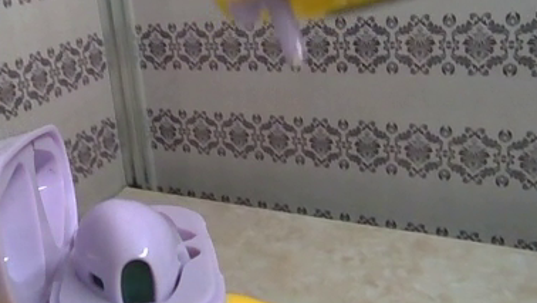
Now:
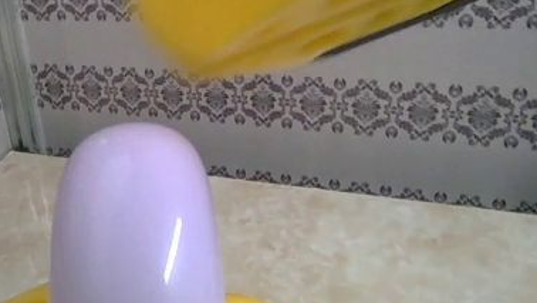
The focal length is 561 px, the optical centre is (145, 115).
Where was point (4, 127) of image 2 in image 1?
[121, 165]
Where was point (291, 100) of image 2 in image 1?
[396, 146]
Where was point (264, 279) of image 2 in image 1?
out of view
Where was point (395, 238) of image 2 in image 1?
[504, 284]
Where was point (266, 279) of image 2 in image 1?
out of view
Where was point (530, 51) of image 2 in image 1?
out of view
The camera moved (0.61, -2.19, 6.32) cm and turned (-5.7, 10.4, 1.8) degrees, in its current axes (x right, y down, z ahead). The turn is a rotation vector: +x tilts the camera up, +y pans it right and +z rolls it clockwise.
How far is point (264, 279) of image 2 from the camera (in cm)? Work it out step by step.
In image 1: out of view, so can't triangulate
Depth by eye ~ 50.7 cm
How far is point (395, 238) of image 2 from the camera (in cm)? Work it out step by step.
In image 1: (504, 284)
Lens distortion: too large to triangulate
Depth by eye ~ 53.9 cm
